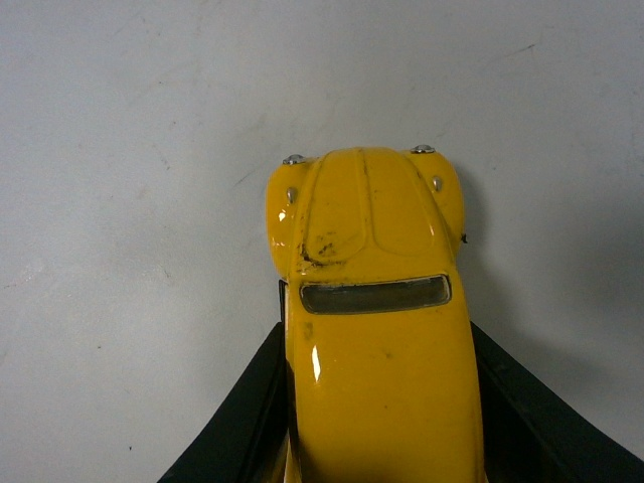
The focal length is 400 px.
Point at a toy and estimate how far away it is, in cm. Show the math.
Location: (372, 303)
Edges: (284, 325), (467, 311)
Size in pixels = √((467 - 284)² + (325 - 311)²) = 184 px
True size ≈ 3.6 cm
Depth = focal length · true size / size in pixels = 400 · 3.6 / 184 = 7.8 cm
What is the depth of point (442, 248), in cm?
8.4
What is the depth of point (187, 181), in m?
0.118
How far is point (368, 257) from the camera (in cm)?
8.3
